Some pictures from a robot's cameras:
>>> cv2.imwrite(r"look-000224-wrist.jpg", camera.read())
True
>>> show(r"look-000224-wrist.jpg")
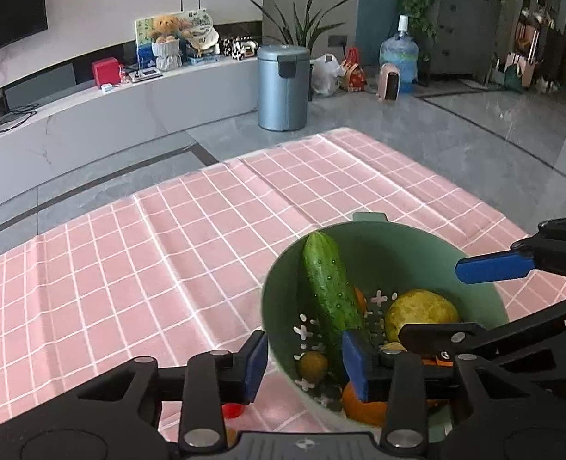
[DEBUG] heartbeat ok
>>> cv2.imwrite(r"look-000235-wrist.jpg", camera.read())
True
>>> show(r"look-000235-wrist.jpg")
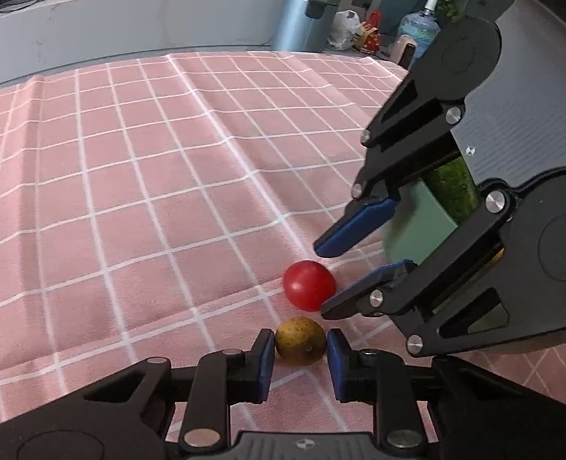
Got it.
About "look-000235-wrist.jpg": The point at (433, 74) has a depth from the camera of 0.12 m.
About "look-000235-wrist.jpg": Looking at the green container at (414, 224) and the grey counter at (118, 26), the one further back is the grey counter.
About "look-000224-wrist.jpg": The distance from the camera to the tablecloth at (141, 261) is 0.39 m.
